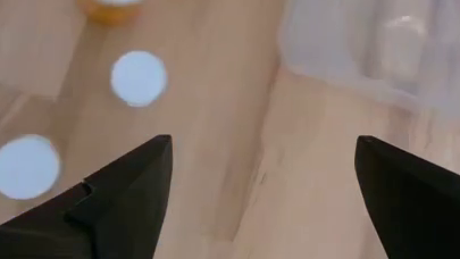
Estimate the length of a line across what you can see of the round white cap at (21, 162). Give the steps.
Physical size ≈ 2.6 cm
Edge pixels: (11, 141), (38, 194)
Apparent size = √((38 - 11)² + (194 - 141)²) = 59 px
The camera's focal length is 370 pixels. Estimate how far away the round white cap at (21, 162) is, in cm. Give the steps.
Depth = focal length × physical size / apparent size = 370 × 2.6 / 59 = 16.3 cm
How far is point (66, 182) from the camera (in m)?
0.216
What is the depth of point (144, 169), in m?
0.082
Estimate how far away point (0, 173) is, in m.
0.149
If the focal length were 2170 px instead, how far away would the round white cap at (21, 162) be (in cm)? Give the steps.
Depth = focal length × physical size / apparent size = 2170 × 2.6 / 59 = 95.6 cm
